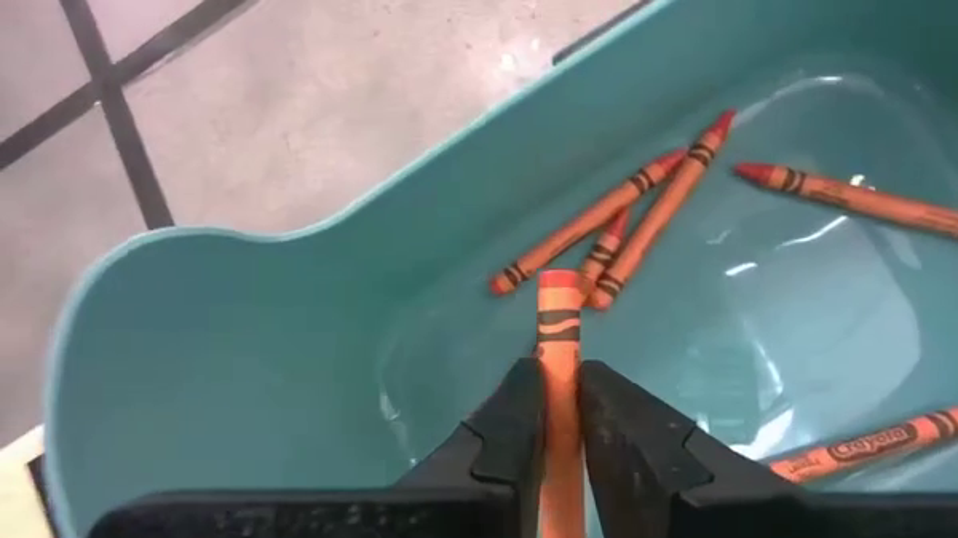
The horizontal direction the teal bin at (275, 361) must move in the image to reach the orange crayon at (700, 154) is right.
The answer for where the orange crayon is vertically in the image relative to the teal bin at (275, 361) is up.
